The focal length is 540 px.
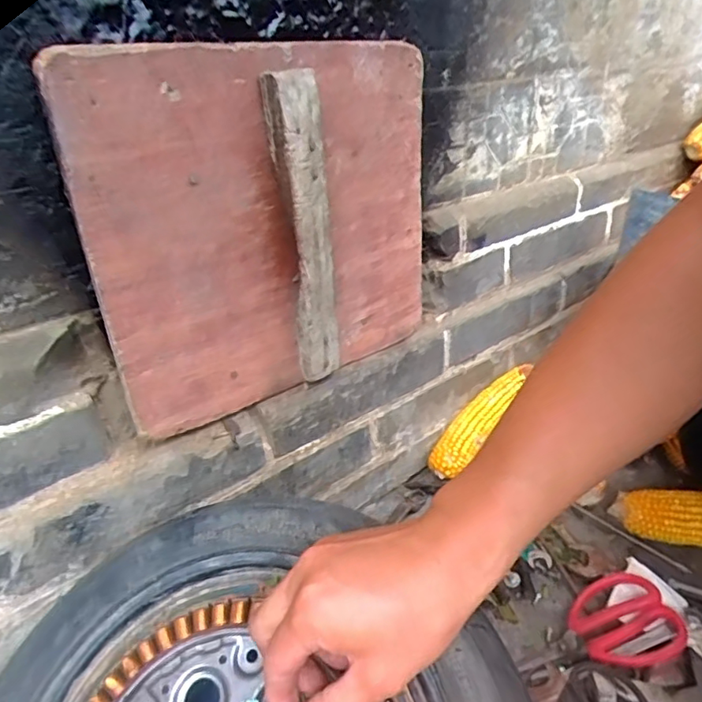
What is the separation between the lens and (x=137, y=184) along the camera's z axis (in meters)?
0.385

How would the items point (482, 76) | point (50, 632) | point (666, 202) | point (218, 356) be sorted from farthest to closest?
point (666, 202) > point (482, 76) > point (218, 356) > point (50, 632)

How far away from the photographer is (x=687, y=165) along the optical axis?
0.913 meters

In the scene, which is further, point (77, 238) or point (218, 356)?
point (218, 356)

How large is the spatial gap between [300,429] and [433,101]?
0.358 m

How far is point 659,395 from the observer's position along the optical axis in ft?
0.984

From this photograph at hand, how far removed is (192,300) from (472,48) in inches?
15.49

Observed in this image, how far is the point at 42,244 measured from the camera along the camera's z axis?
1.229ft

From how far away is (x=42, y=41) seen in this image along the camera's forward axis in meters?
0.339

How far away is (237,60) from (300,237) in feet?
0.448

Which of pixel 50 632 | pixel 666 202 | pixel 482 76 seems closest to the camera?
pixel 50 632

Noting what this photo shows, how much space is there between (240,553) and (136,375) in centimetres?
16.1

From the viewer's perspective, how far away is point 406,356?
23.41 inches

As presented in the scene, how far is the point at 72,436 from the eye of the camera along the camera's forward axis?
41.1 centimetres

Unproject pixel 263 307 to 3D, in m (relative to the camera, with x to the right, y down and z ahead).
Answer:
(-0.078, -0.039, 0.483)

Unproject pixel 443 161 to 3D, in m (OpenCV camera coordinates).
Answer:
(0.101, -0.206, 0.589)

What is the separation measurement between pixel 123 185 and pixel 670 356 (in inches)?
14.33

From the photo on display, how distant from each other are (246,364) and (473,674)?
0.301 m

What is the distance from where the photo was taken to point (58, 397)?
15.83 inches

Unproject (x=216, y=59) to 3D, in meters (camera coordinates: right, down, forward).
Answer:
(-0.098, -0.212, 0.393)

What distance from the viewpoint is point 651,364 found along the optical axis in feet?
0.982

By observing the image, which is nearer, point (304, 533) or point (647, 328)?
point (647, 328)

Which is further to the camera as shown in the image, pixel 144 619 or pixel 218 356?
pixel 218 356
